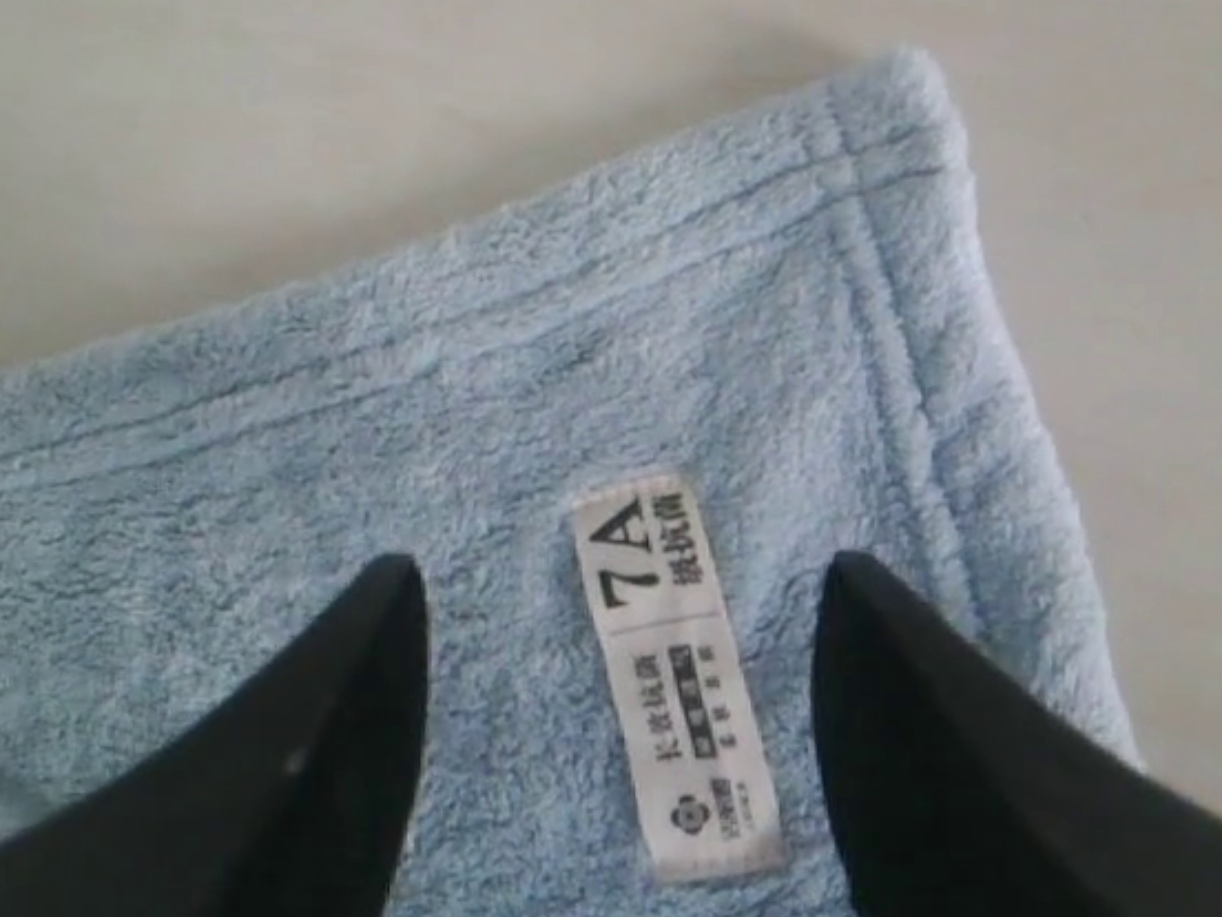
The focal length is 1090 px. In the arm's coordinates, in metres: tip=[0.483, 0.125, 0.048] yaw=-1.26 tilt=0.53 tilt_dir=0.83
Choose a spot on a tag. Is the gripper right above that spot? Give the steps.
Tag: at (680, 667)
Spot straight below the gripper: (696, 591)
Gap right in the image ~ -0.002 m
Gap up in the image ~ -0.011 m
Image right, in the arm's axes = (cos(yaw), sin(yaw)) = (cos(-1.26), sin(-1.26)) = (0.306, -0.952)
Image up, in the arm's axes = (-sin(yaw), cos(yaw)) = (0.952, 0.306)
Move = gap right * image right + gap up * image up = -0.002 * (0.306, -0.952) + (-0.011) * (0.952, 0.306) = (-0.011, -0.001) m
New position = tip + move = (0.483, 0.125) + (-0.011, -0.001) = (0.472, 0.124) m
Distance to move = sqrt((-0.011)**2 + (-0.001)**2) = 0.011 m
Lined up (within 0.02 m)? 0.011 < 0.02, so yes
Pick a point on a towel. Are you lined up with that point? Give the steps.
Towel: at (368, 435)
Spot straight below the gripper: (696, 591)
Gap right in the image ~ -0.054 m
Gap up in the image ~ 0.022 m
Image right, in the arm's axes = (cos(yaw), sin(yaw)) = (cos(-1.26), sin(-1.26)) = (0.306, -0.952)
Image up, in the arm's axes = (-sin(yaw), cos(yaw)) = (0.952, 0.306)
Move = gap right * image right + gap up * image up = -0.054 * (0.306, -0.952) + 0.022 * (0.952, 0.306) = (0.004, 0.058) m
New position = tip + move = (0.483, 0.125) + (0.004, 0.058) = (0.487, 0.183) m
Distance to move = sqrt(0.004**2 + 0.058**2) = 0.058 m
Lined up (within 0.02 m)? 0.058 >= 0.02, so no
